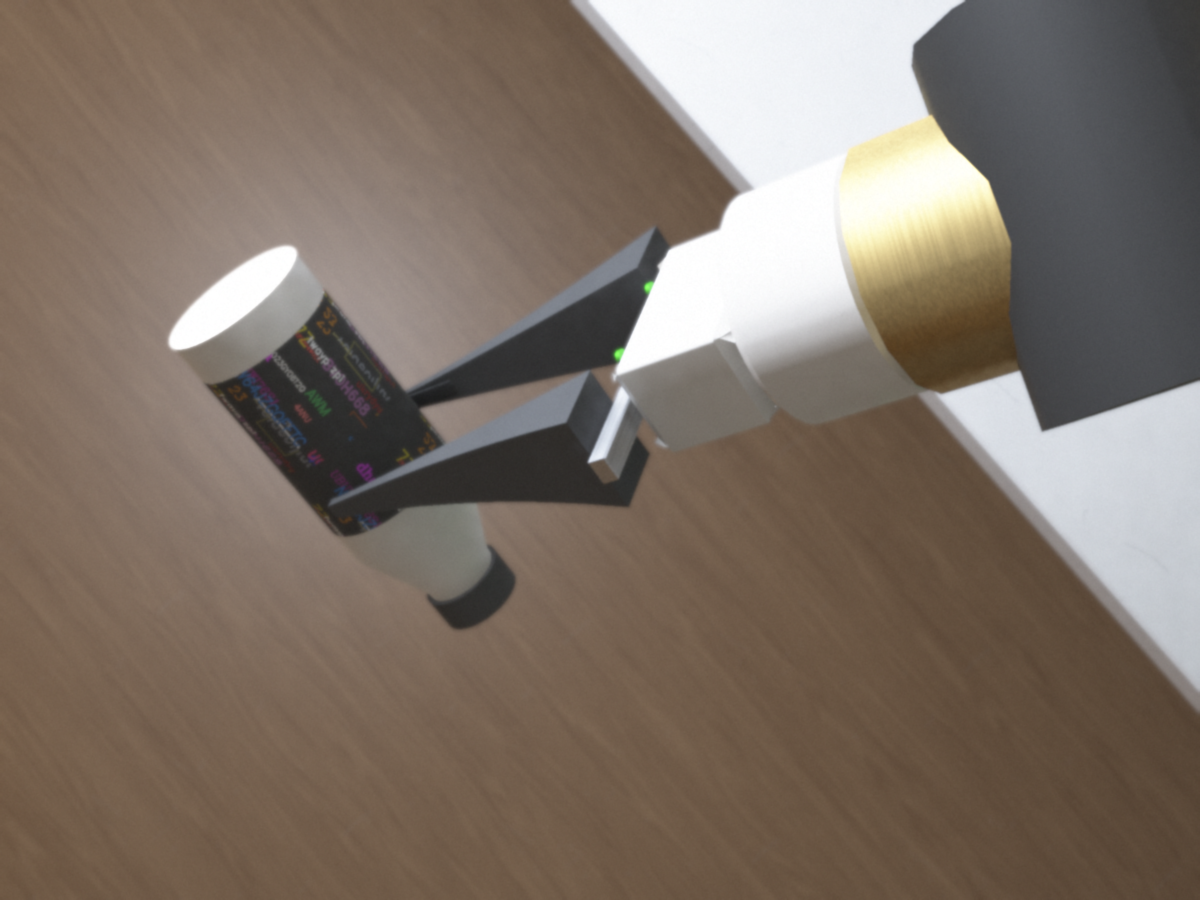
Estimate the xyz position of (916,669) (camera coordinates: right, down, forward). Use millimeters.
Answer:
(284, 197, 1474)

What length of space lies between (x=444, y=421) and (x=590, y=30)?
1.277ft

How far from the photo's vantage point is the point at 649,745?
1.458m

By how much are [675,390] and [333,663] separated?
1050 mm

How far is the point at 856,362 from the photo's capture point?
431 millimetres

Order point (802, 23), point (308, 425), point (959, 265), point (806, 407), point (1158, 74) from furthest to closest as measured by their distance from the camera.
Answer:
1. point (802, 23)
2. point (308, 425)
3. point (806, 407)
4. point (959, 265)
5. point (1158, 74)

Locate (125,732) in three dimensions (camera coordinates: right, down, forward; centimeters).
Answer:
(-41.7, 24.8, 144.3)

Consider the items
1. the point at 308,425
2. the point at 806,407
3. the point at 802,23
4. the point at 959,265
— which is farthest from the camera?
the point at 802,23

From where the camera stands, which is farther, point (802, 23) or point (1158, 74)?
point (802, 23)

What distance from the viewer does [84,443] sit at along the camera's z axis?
4.813 feet

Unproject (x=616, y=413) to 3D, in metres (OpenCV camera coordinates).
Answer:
(0.005, -0.010, 0.469)

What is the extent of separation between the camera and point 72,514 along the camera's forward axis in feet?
4.791

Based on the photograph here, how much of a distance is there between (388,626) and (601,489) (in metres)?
1.021

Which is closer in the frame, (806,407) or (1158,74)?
(1158,74)

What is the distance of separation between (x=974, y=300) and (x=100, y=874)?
1.221 m

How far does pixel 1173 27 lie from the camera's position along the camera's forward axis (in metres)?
0.367

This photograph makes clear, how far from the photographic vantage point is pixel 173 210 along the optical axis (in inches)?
58.72

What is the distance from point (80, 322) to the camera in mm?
1478

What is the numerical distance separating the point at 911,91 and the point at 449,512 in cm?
39.8

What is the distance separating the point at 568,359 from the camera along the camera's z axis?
0.539 meters

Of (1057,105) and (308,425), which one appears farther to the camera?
(308,425)

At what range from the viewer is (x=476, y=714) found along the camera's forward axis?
4.775ft

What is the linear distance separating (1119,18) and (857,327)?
99mm
